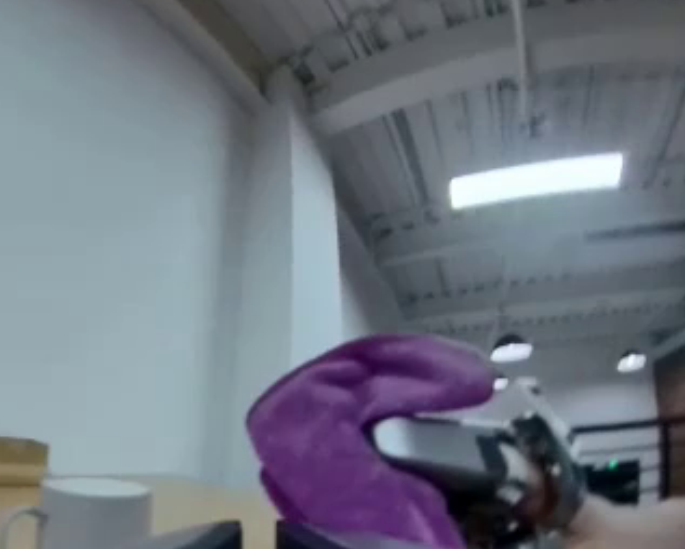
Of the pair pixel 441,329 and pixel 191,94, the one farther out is pixel 441,329.
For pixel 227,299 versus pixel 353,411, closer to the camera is pixel 353,411.
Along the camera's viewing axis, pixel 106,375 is 63 centimeters out.
